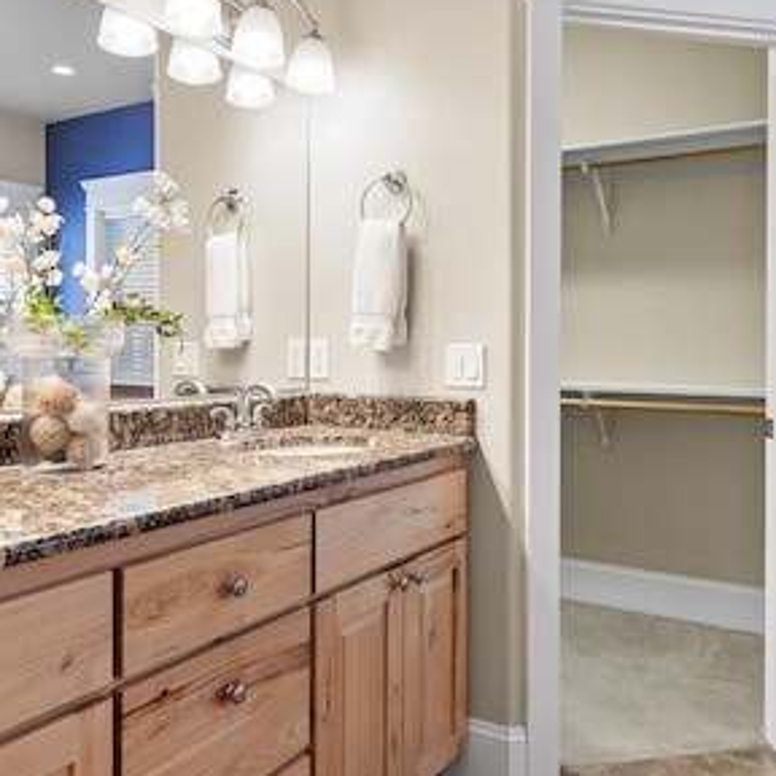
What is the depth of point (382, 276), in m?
2.216
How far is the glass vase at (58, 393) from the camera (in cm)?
160.7
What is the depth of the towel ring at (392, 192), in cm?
228.1
